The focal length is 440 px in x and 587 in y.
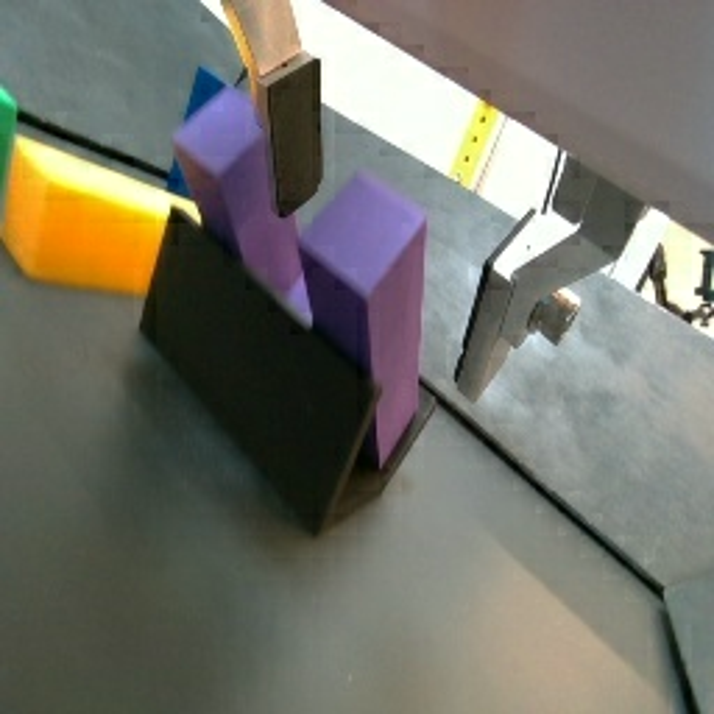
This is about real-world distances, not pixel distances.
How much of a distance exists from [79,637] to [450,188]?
0.461 metres

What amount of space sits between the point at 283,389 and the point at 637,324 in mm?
368

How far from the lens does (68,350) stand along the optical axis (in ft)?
0.550

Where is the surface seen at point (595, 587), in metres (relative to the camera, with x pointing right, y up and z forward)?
(0.146, -0.101, 0.255)

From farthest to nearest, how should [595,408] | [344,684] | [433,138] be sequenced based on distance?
[433,138], [595,408], [344,684]

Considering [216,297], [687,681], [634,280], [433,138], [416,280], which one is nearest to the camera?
[416,280]

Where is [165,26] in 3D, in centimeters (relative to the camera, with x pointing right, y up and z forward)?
(-21.7, 29.8, 51.4)

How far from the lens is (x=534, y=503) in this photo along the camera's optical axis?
0.314 m

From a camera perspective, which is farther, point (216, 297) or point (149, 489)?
point (216, 297)

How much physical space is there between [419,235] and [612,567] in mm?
261

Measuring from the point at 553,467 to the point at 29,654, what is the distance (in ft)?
1.114

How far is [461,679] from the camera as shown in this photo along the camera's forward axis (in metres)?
0.144

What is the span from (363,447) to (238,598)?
8.9 centimetres

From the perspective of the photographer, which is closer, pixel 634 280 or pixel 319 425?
pixel 319 425

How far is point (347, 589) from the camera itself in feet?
0.486

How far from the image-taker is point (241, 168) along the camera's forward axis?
163mm

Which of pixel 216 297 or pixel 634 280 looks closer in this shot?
pixel 216 297

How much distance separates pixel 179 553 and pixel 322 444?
0.055 metres

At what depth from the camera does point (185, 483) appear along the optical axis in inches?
5.78

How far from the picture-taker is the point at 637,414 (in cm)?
35.5

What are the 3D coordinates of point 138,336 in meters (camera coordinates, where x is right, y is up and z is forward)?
(-0.098, 0.008, 0.203)

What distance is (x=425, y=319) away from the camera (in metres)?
0.413

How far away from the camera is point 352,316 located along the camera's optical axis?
13.7 centimetres
